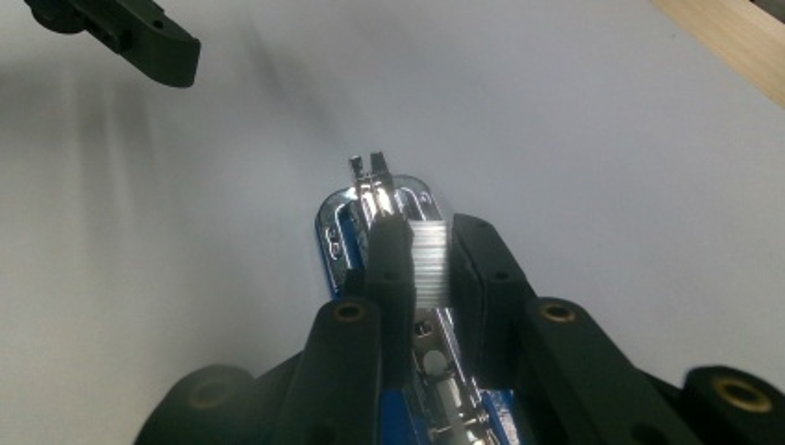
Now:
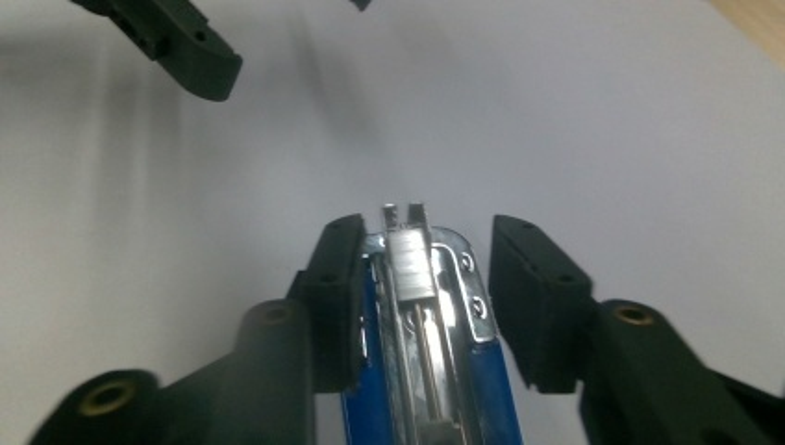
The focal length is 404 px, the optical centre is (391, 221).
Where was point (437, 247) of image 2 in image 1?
[400, 190]
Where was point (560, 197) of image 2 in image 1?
[499, 143]
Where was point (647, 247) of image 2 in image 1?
[573, 173]
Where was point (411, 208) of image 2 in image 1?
[374, 158]
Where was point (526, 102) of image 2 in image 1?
[464, 68]
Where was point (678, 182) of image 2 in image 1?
[595, 119]
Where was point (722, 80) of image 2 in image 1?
[625, 31]
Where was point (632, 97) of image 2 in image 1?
[552, 53]
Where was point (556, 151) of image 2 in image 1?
[493, 105]
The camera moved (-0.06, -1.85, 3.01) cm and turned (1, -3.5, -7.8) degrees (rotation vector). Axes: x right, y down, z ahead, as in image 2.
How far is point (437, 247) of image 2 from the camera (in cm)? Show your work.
In image 1: (400, 190)
Lens distortion: small
With the camera's turn undone = (400, 190) rotated by (-1, 3.5, 7.8) degrees = (428, 200)
Disparity in y = 200 - 247 = -47 px
Pixels from centre = 200 - 221 = -21 px
Depth = (focal length * move down - pixels from centre * move ahead) / disparity = (404 * (-1.85) - (-21) * 3.01) / (-47) = (-747.4 - (-63.21)) / (-47) = -684.19 / (-47) = 14.6 cm
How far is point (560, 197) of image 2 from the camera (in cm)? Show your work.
In image 1: (499, 143)
Lens distortion: small
With the camera's turn undone = (499, 143) rotated by (-1, 3.5, 7.8) degrees = (535, 166)
Disparity in y = 166 - 197 = -31 px
Pixels from centre = 166 - 221 = -55 px
Depth = (focal length * move down - pixels from centre * move ahead) / disparity = (404 * (-1.85) - (-55) * 3.01) / (-31) = (-747.4 - (-165.55)) / (-31) = -581.85 / (-31) = 18.8 cm
